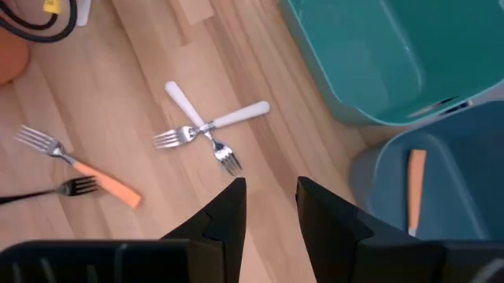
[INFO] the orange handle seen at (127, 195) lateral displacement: Left by 182mm.
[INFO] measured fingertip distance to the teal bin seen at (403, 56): 378mm.
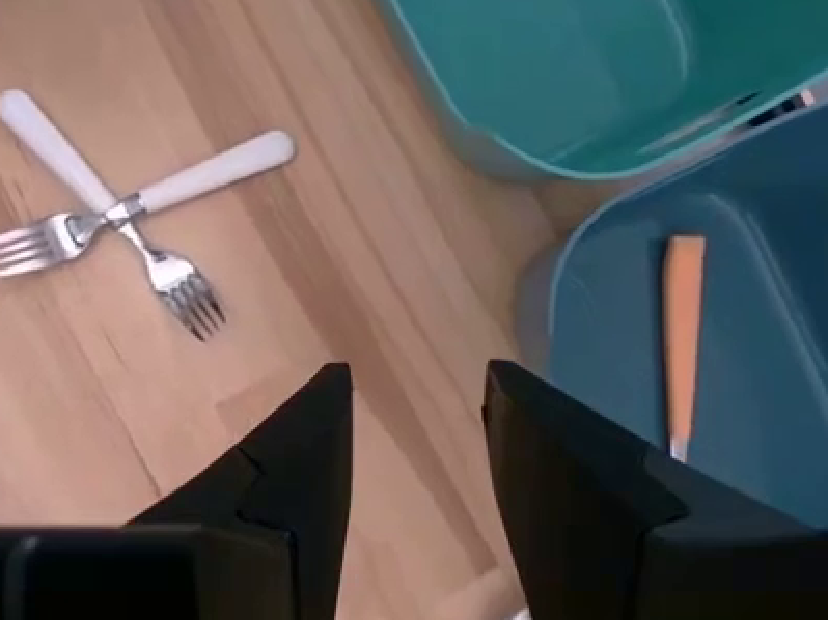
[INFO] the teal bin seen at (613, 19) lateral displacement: Right by 130mm.
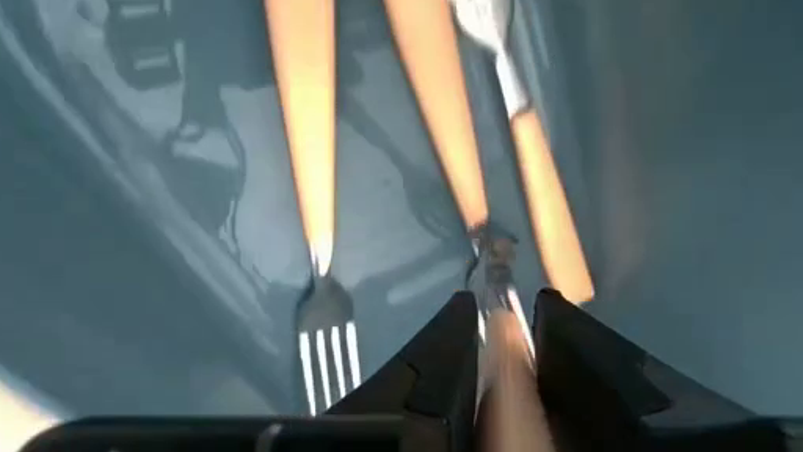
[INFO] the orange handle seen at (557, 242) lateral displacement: Right by 32mm.
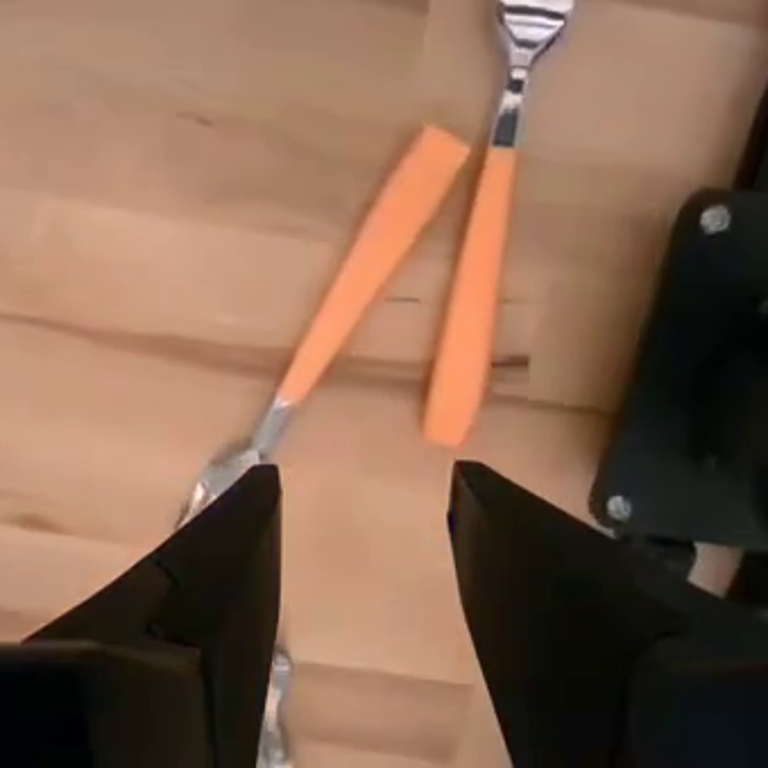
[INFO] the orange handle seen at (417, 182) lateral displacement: Right by 28mm.
